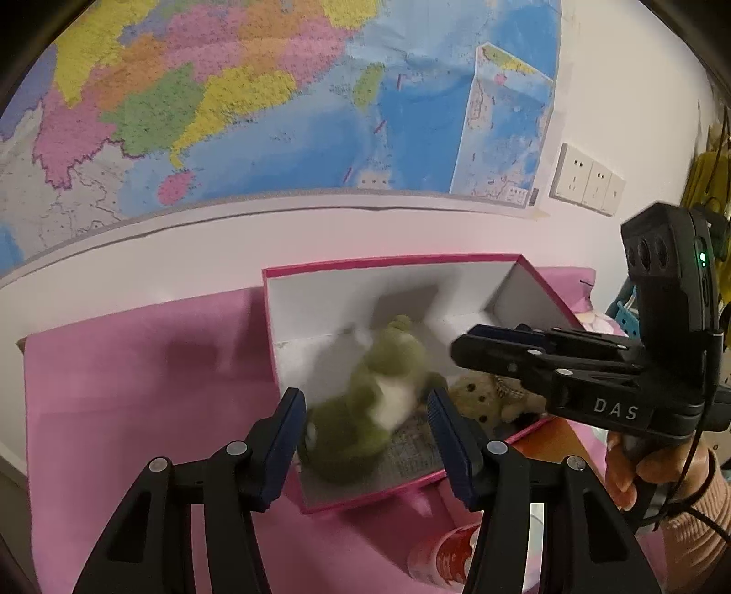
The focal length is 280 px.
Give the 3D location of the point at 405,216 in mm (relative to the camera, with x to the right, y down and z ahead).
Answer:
(42, -108, 285)

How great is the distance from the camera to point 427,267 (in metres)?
0.26

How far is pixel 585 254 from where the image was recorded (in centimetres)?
42.3

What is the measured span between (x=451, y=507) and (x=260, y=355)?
0.23m

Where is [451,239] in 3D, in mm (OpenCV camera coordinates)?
(103, -96, 321)

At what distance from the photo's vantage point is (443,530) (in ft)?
0.55

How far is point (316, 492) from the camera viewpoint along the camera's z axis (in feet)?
0.57

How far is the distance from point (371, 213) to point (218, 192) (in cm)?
15.2

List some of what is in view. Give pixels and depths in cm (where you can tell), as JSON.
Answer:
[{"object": "green plush", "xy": [379, 402]}, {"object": "open box", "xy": [457, 270], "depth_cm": 27.8}, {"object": "tan bear", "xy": [480, 398], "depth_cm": 20.6}, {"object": "pink cloth", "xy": [137, 389], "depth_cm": 22.2}, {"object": "wall map", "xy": [229, 101], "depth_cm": 15.6}]

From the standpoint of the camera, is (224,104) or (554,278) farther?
(554,278)

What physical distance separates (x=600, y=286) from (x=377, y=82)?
690mm

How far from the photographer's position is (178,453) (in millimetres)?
185

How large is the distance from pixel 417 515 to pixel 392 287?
204mm

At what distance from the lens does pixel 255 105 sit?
0.17m

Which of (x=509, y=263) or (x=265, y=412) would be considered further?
(x=509, y=263)

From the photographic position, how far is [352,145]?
0.22 meters

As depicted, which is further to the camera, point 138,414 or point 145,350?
point 145,350

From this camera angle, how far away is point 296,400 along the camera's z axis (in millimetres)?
102
